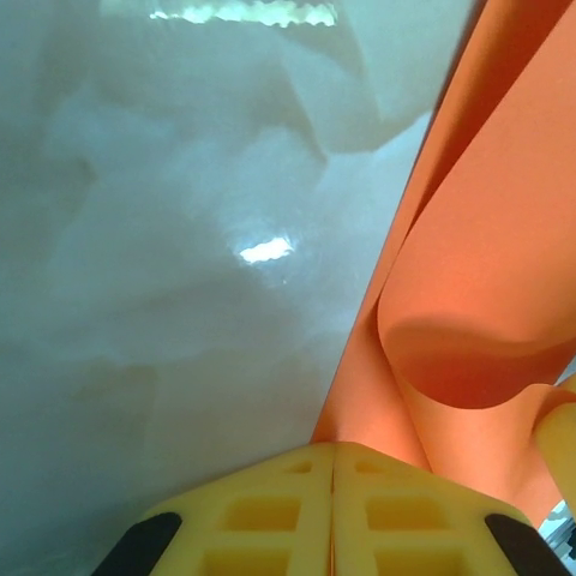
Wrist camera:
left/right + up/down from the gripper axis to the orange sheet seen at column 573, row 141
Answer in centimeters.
4.3cm right / 5.9cm up

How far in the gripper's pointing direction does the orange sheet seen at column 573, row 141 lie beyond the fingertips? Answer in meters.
0.019m

